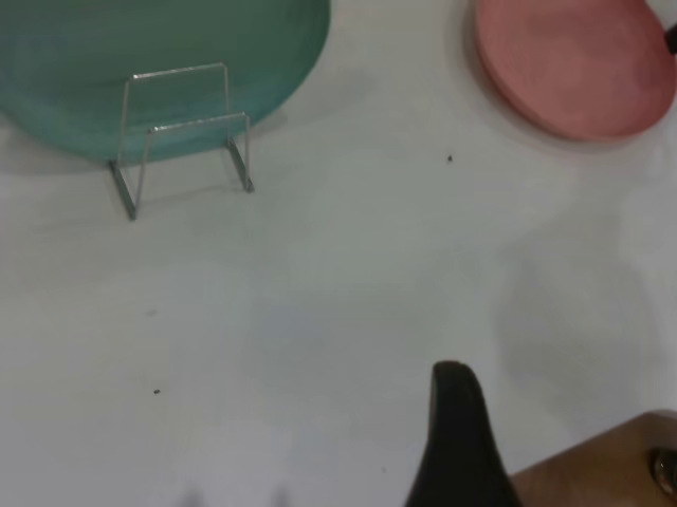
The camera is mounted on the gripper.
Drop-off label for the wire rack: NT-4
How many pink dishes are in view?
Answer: There is one pink dish.
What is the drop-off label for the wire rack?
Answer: NT-4
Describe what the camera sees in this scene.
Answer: A pale, slightly speckled surface holds a teal-green dish at the upper left and a pink dish at the upper right. A small metal wire rack stands by the green dish. At the bottom right, a black finger-like part and a brown piece reach into view.
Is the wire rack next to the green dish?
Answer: Yes, it is.
Between the spot at pixel (630,26) and the spot at pixel (270,268), what's closest to the camera?
Answer: spot at pixel (270,268)
Camera distance of the spot at pixel (554,408)? (Unit: inches) Digits only.
Answer: 15
